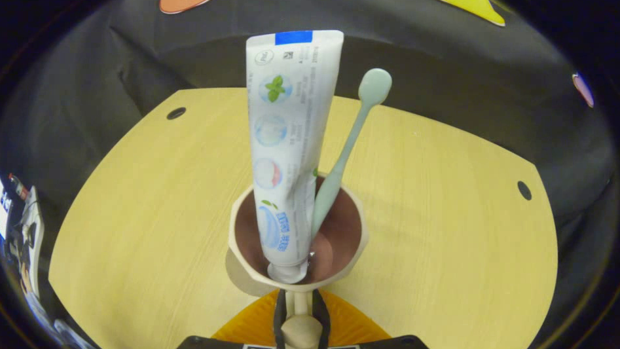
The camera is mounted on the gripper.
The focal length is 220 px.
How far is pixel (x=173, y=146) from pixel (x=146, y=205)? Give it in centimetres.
I'd say 13.7 cm.

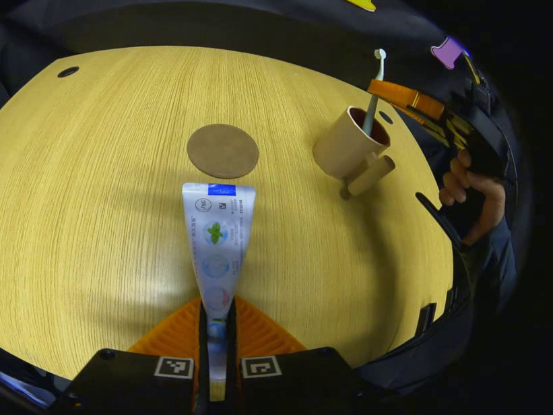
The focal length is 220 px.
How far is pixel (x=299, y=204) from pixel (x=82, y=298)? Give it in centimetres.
I'd say 24.2 cm.

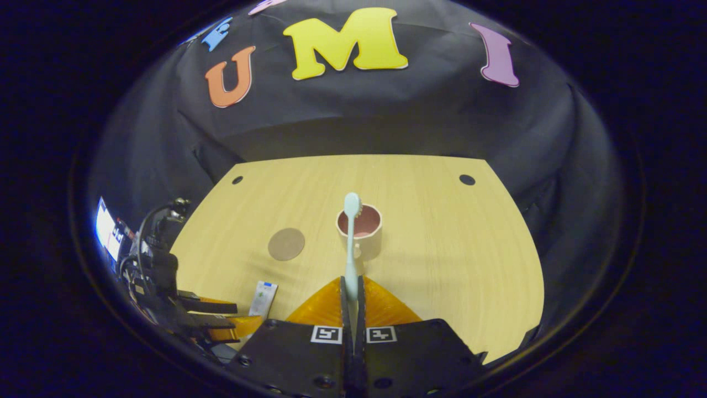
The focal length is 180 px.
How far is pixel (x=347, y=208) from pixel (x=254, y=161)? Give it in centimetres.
I'd say 76.0 cm.

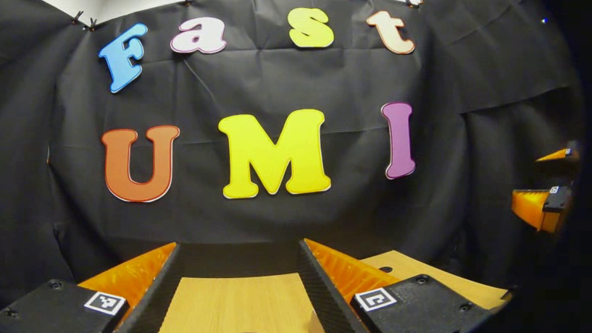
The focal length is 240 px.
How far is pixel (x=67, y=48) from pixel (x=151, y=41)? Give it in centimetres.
I'd say 40.9 cm.

